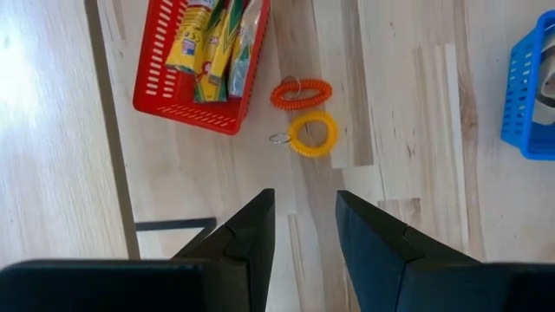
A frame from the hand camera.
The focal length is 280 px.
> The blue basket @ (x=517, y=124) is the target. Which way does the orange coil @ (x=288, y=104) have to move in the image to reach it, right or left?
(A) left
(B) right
(B) right
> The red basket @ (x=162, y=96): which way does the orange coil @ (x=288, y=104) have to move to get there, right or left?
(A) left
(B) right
(A) left
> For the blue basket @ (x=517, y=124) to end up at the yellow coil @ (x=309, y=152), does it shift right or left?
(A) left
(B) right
(A) left
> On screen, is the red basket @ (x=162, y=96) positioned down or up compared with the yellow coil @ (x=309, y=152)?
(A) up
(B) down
(A) up
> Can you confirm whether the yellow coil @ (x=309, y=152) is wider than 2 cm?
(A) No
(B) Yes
(B) Yes
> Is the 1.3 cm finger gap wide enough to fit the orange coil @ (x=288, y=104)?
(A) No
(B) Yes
(A) No
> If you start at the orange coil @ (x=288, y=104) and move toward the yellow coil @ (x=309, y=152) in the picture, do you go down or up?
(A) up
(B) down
(B) down
